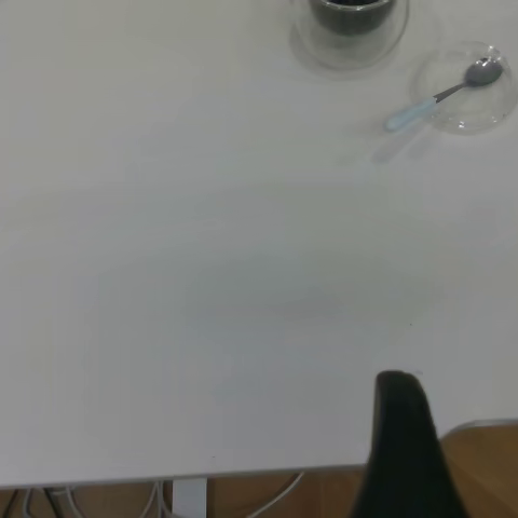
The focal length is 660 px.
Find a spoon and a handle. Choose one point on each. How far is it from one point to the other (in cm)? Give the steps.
Spoon: pixel (482, 72), depth ≈ 59.1 cm
Handle: pixel (425, 108), depth ≈ 57.9 cm
Gap across the image ≈ 6.3 cm
Depth gap = 59.1 − 57.9 = 1.2 cm
Distance = √(gap across the image² + depth gap²) = √(6.3² + 1.2²) = 6.4 cm
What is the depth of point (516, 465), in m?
1.371
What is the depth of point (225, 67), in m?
0.605
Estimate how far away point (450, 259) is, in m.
0.517
